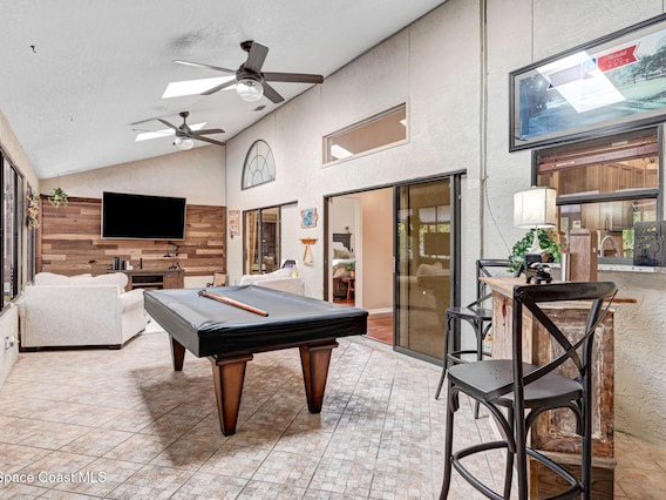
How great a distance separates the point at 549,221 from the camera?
2.71 m

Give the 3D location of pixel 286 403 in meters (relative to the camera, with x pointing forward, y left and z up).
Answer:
(3.14, 0.36, -1.20)

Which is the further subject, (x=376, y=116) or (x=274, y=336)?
(x=376, y=116)

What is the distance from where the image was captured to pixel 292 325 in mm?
2440

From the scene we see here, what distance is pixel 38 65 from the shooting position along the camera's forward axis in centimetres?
303

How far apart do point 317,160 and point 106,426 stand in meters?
4.52

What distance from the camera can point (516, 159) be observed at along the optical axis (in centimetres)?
347

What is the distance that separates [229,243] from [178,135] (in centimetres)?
387

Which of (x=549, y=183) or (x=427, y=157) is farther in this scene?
(x=427, y=157)

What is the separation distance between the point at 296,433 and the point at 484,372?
145 cm

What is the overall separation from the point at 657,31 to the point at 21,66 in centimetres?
441

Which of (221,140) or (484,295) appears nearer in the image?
(484,295)

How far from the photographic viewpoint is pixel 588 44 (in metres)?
2.96

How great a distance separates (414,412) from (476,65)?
10.2 ft

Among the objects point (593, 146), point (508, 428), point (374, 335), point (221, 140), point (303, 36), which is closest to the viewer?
point (508, 428)

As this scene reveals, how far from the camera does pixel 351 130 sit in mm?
5594

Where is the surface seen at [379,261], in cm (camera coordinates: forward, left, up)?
(743, -85, -20)

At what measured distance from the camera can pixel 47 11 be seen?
2.37m

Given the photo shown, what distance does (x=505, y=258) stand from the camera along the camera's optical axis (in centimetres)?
355

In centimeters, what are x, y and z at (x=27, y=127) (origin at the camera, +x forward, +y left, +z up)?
(441, 341, 137)

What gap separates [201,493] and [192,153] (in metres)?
8.63

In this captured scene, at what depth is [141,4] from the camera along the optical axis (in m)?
2.71

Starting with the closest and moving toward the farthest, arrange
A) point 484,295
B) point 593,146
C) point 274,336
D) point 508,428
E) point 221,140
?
point 508,428 < point 274,336 < point 593,146 < point 484,295 < point 221,140
